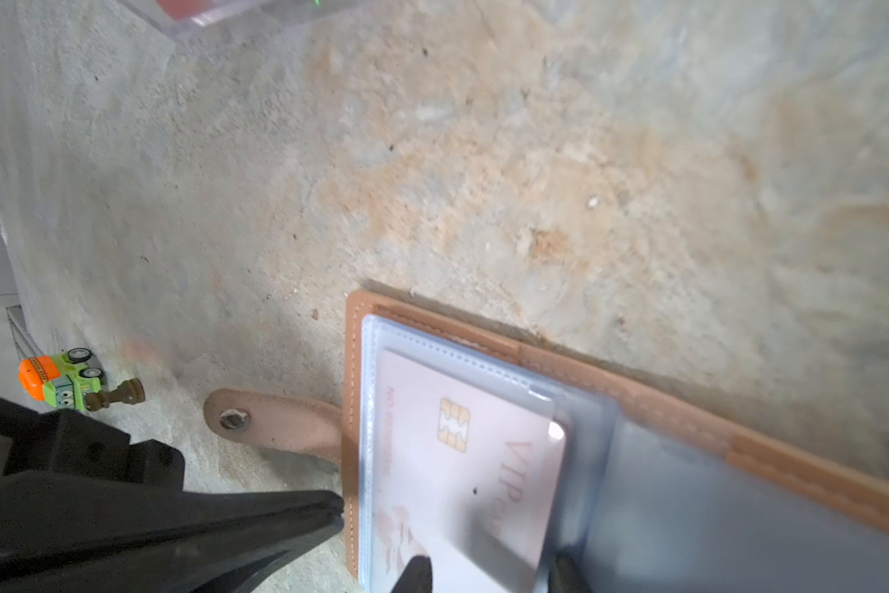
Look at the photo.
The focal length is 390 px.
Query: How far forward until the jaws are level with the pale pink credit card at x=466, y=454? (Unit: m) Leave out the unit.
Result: 0.017
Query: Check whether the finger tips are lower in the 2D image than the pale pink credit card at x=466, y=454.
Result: Yes.
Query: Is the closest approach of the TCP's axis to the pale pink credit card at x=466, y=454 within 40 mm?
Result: Yes.
